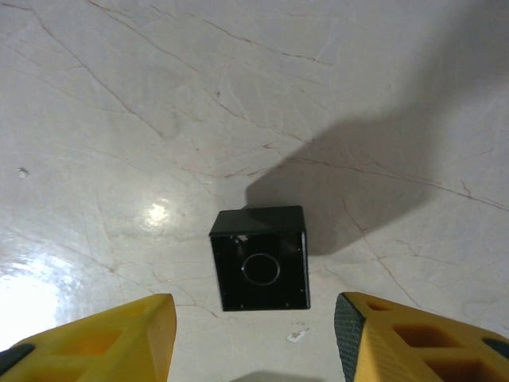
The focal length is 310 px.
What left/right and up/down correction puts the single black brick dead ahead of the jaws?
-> Right 0.002 m / up 0.006 m.
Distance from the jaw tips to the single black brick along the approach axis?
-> 0.017 m.
